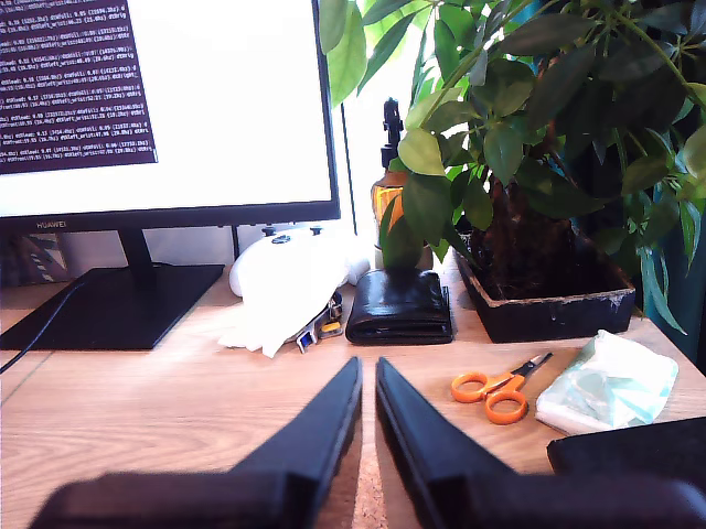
<question>How far does the camera sit from the potted plant located at (530, 266)?</question>
<answer>48.2cm</answer>
<question>Give the depth of the surface at (571, 288) relative to the camera.</question>
<answer>47.0cm</answer>
<question>Tell me how far into the scene the black wallet located at (397, 308) sits, measured from the camera.</question>
<answer>45.1cm</answer>
<question>Which one is more in the foreground, the tissue pack located at (607, 380) or the surface at (288, 180)?</question>
<answer>the tissue pack located at (607, 380)</answer>
<question>The surface at (420, 321) nearer to the lens than the surface at (402, 393)? (Y/N)</question>
<answer>N</answer>
<question>The surface at (314, 22) is how far from the camera?</question>
<answer>38.6cm</answer>
<question>Report the depth value at the surface at (313, 280).</question>
<answer>47.3cm</answer>
<question>Determine whether the surface at (264, 463) is positioned at a distance of less than 3.7cm from the camera. (Y/N)</question>
<answer>N</answer>
